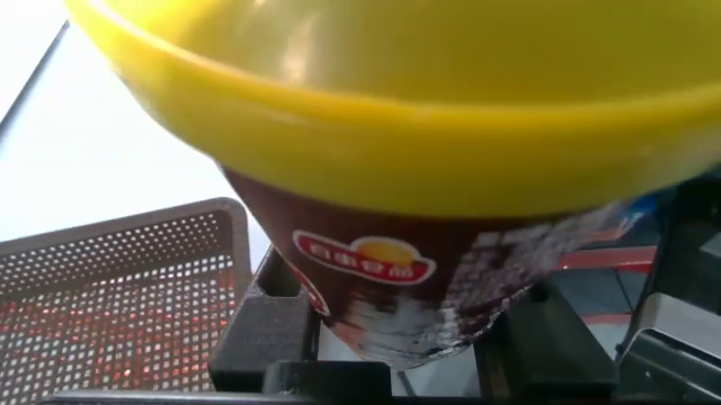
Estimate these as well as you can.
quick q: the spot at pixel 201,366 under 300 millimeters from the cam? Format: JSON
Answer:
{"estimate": false}
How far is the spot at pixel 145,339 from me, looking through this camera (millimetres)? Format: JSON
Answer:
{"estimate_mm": 429}
